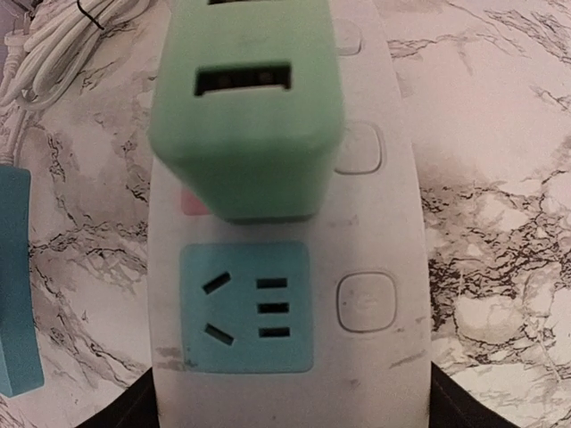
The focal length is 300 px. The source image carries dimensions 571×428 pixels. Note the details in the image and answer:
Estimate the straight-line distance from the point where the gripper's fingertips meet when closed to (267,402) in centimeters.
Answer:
2.5

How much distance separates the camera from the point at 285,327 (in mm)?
72

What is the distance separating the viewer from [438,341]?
116mm

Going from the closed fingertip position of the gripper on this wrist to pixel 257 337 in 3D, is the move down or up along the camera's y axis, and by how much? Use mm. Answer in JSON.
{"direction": "up", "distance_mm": 24}

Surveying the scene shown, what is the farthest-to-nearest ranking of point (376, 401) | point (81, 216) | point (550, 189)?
point (81, 216)
point (550, 189)
point (376, 401)

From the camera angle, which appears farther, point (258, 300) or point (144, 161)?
point (144, 161)

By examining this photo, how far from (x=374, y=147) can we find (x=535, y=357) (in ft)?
0.449

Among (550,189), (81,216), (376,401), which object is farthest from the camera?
(81,216)

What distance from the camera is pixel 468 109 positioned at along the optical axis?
0.403ft

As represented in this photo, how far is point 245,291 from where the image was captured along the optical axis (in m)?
0.074

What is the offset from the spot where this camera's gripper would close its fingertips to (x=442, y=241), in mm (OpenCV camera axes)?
(65, -44, 27)

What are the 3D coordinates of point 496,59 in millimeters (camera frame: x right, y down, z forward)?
(112, -88, 122)

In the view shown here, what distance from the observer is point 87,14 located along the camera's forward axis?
0.153m

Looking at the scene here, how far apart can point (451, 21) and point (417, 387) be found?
17.7 centimetres

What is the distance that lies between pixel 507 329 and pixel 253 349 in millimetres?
120

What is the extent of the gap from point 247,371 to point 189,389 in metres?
0.018

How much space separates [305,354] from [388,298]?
0.083ft

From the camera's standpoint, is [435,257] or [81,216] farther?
[81,216]

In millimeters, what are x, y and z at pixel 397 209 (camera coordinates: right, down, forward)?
(28, -3, 77)

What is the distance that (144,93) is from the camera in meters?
0.148

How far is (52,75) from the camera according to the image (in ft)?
0.533

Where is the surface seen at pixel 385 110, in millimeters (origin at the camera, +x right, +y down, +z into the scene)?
(28, -32, 82)

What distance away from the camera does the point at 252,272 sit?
0.074 meters

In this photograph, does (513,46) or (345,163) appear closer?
(345,163)

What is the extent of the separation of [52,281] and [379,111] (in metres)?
0.201

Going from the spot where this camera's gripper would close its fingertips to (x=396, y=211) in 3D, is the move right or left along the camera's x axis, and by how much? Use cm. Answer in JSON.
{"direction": "right", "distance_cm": 2.7}

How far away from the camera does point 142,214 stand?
0.460ft
